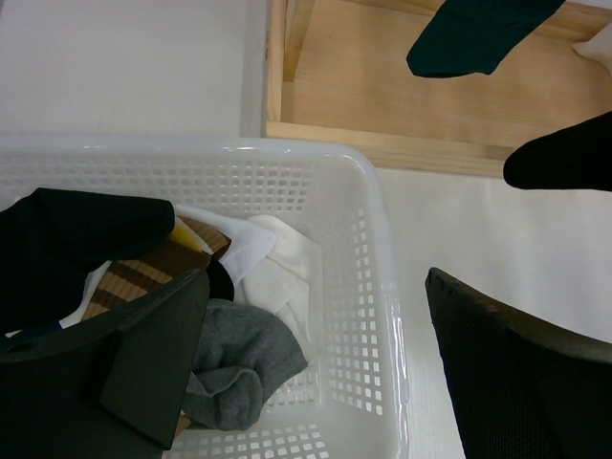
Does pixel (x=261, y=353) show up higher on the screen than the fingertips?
No.
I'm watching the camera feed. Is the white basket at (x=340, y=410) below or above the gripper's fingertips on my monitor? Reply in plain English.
The white basket at (x=340, y=410) appears below the gripper's fingertips in the image.
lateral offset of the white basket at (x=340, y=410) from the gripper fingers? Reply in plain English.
My estimate is 1.0 inches right.
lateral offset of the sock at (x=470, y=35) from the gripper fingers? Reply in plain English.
My estimate is 4.6 inches right.
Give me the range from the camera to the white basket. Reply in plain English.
I'd say 12.8 inches.
